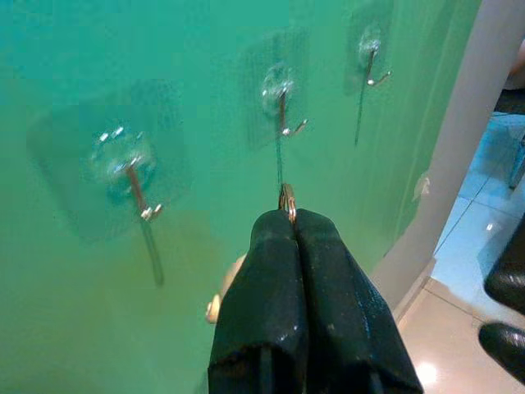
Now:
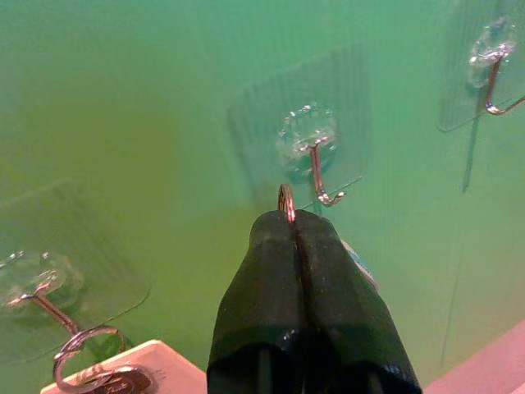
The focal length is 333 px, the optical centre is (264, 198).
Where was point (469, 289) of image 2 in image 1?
hidden
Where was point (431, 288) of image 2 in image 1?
hidden
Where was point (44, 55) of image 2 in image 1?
out of view
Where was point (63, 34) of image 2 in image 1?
out of view
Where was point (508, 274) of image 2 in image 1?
hidden
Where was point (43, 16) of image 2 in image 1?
out of view
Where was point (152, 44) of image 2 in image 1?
out of view
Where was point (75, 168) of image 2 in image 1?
out of view
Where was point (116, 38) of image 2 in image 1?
out of view
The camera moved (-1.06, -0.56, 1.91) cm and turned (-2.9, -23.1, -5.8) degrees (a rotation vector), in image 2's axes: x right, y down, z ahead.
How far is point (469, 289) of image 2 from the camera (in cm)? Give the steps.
Match in image 1: hidden, so can't triangulate
Estimated depth ≈ 26.3 cm
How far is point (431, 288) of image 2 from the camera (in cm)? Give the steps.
Match in image 1: hidden, so can't triangulate
Estimated depth ≈ 23.4 cm
